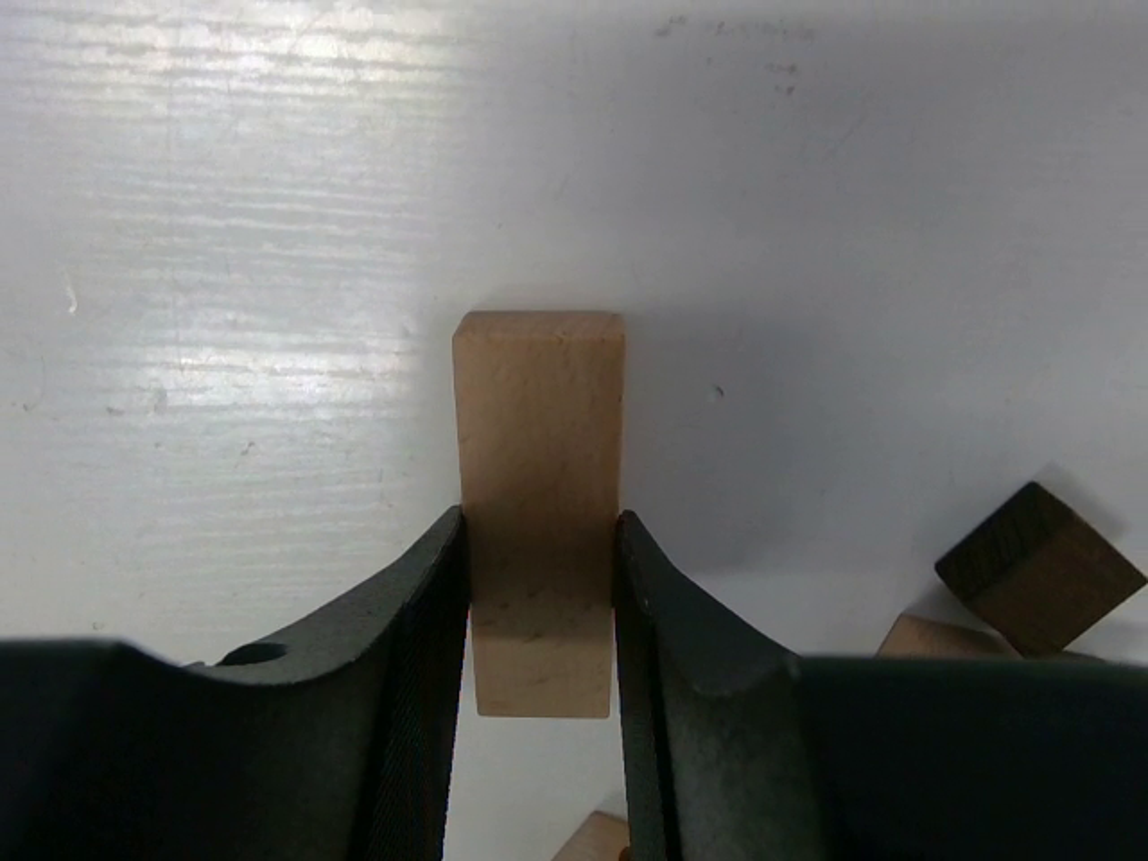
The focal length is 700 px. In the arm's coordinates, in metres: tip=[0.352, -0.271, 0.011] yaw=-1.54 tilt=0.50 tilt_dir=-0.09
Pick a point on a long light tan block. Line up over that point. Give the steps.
Long light tan block: pixel (535, 375)
Spot straight below the gripper: (543, 518)
Error right in the image: about -0.002 m
Error up in the image: about 0.036 m
Image right, in the arm's axes = (cos(yaw), sin(yaw)) = (cos(-1.54), sin(-1.54)) = (0.031, -1.000)
Image up, in the arm's axes = (-sin(yaw), cos(yaw)) = (1.000, 0.031)
Move = error right * image right + error up * image up = -0.002 * (0.031, -1.000) + 0.036 * (1.000, 0.031) = (0.036, 0.003) m
Goal = tip + move = (0.352, -0.271) + (0.036, 0.003) = (0.388, -0.268) m
Length of the move = sqrt(0.036^2 + 0.003^2) = 0.036 m
Lined up already (within 0.02 m)? 0.036 >= 0.02, so no
